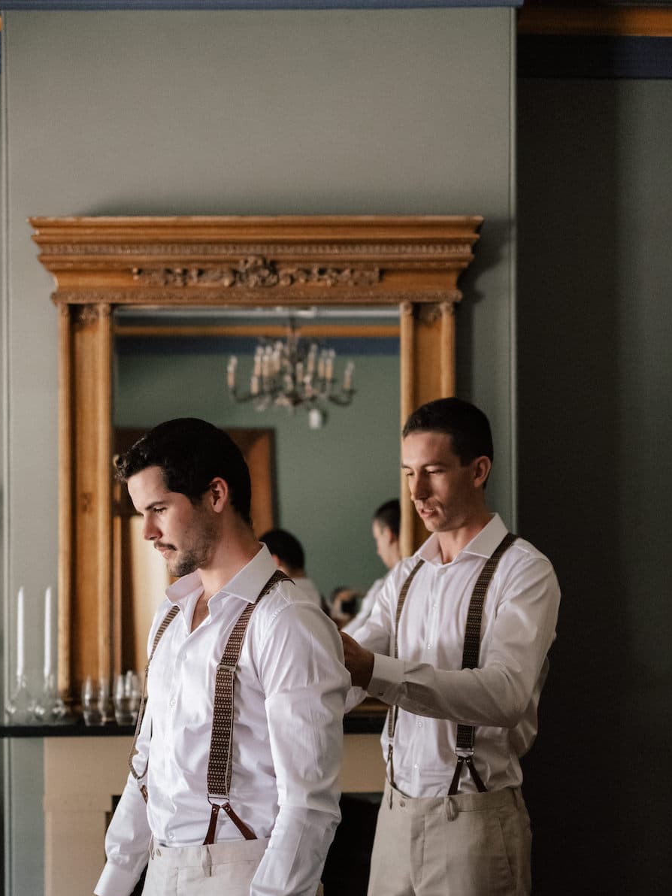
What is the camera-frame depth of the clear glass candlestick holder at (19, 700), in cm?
311.5
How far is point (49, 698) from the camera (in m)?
3.105
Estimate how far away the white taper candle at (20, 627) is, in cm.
314.1
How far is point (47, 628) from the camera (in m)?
3.156
